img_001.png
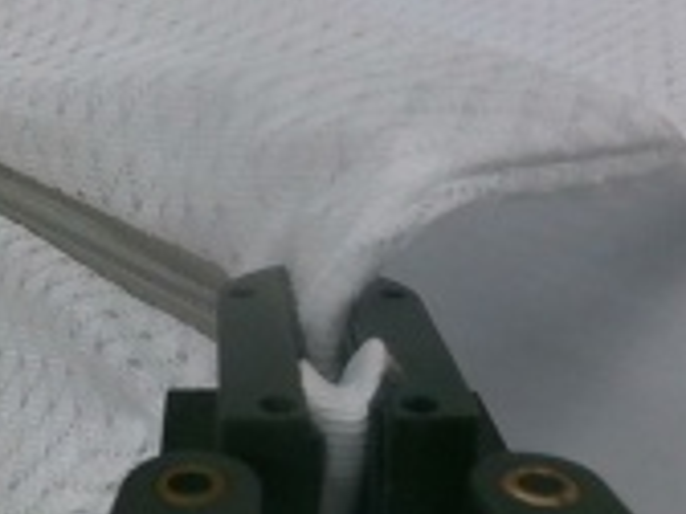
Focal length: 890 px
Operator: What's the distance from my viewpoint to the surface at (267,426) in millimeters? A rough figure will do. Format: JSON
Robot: {"estimate_mm": 77}
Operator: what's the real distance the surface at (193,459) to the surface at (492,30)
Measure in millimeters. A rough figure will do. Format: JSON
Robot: {"estimate_mm": 188}
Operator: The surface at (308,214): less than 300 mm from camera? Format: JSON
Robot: {"estimate": true}
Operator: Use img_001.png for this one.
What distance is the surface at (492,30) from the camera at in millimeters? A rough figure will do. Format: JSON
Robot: {"estimate_mm": 238}
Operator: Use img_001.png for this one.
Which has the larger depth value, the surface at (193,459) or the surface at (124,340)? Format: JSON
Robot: {"estimate": "surface at (124,340)"}
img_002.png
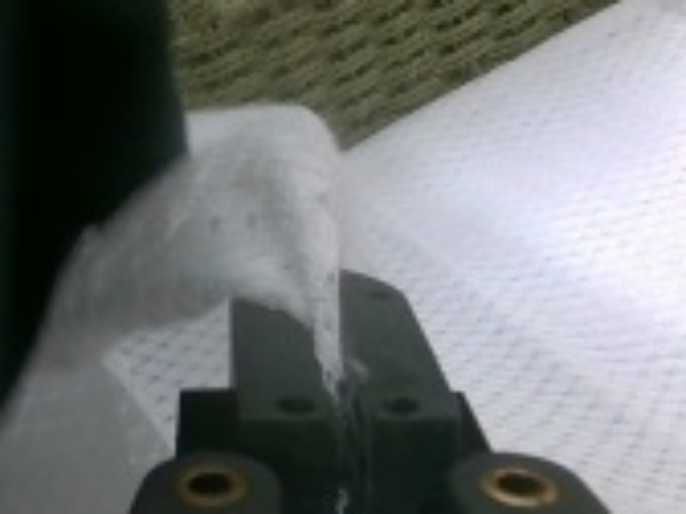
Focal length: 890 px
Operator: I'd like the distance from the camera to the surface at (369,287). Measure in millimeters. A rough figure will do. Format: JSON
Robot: {"estimate_mm": 117}
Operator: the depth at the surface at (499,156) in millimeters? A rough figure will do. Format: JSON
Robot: {"estimate_mm": 323}
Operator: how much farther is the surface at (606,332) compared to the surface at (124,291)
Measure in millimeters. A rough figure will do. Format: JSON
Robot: {"estimate_mm": 101}
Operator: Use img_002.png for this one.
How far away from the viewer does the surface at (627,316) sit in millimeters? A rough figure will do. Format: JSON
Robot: {"estimate_mm": 263}
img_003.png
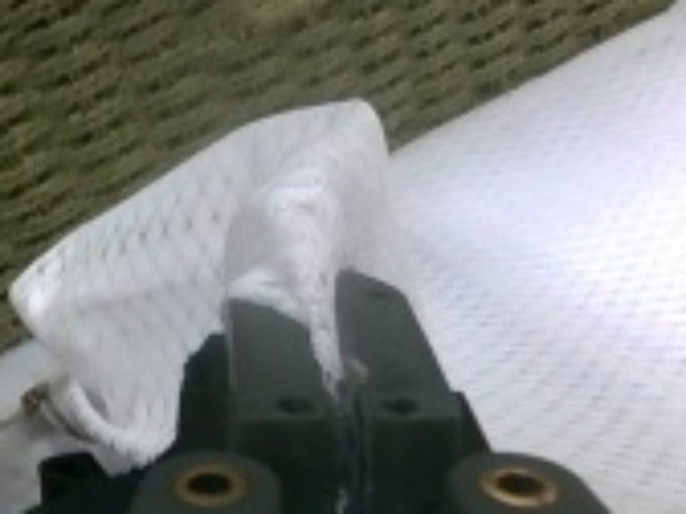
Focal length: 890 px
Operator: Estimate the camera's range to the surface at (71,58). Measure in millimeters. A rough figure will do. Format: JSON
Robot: {"estimate_mm": 259}
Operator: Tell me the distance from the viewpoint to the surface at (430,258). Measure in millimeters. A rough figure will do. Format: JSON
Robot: {"estimate_mm": 298}
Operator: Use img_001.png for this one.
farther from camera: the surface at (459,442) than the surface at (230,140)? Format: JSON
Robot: {"estimate": false}
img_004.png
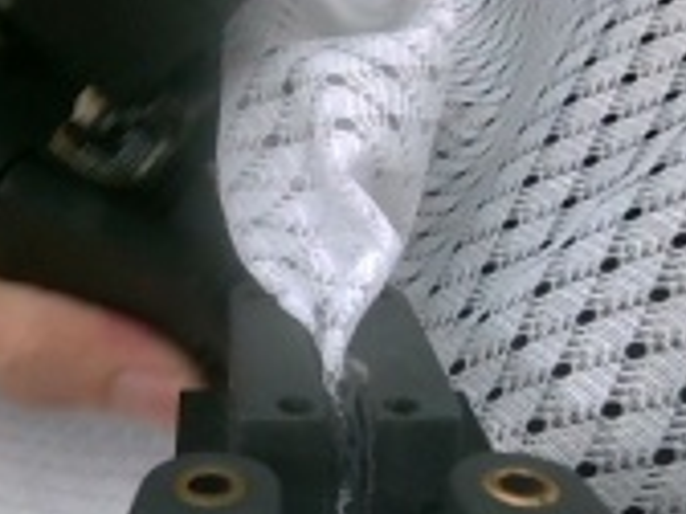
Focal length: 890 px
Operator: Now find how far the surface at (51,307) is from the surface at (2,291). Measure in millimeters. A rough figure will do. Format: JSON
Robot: {"estimate_mm": 9}
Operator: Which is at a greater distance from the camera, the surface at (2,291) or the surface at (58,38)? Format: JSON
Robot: {"estimate": "surface at (2,291)"}
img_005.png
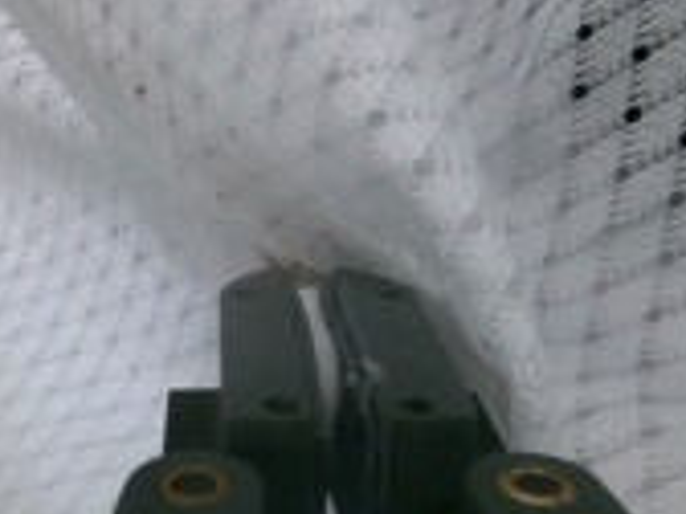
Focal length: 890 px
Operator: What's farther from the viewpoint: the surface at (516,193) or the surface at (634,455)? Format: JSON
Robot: {"estimate": "surface at (516,193)"}
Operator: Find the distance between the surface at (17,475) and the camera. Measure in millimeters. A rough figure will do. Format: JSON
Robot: {"estimate_mm": 155}
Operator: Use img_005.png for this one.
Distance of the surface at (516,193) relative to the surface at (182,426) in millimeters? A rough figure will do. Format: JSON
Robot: {"estimate_mm": 77}
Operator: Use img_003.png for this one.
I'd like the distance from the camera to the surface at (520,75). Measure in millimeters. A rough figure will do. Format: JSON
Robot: {"estimate_mm": 361}
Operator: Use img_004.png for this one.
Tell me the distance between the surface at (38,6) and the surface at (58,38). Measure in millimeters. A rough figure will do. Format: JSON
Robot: {"estimate_mm": 5}
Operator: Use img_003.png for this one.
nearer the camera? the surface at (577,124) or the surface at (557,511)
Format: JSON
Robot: {"estimate": "surface at (557,511)"}
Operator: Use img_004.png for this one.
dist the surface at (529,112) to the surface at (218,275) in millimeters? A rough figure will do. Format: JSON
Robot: {"estimate_mm": 78}
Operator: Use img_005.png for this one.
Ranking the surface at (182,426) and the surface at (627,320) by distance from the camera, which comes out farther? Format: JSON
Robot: {"estimate": "surface at (627,320)"}
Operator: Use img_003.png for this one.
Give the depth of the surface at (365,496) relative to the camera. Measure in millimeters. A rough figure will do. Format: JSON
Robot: {"estimate_mm": 82}
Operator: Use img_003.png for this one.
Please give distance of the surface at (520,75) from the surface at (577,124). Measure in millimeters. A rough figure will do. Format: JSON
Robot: {"estimate_mm": 35}
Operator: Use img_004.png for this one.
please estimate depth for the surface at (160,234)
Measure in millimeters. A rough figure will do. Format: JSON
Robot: {"estimate_mm": 130}
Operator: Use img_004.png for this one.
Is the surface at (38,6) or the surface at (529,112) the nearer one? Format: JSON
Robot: {"estimate": "surface at (38,6)"}
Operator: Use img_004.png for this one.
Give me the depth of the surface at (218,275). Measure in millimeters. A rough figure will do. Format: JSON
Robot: {"estimate_mm": 119}
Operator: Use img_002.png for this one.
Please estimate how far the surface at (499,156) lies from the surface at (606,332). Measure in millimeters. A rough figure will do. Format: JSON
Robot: {"estimate_mm": 88}
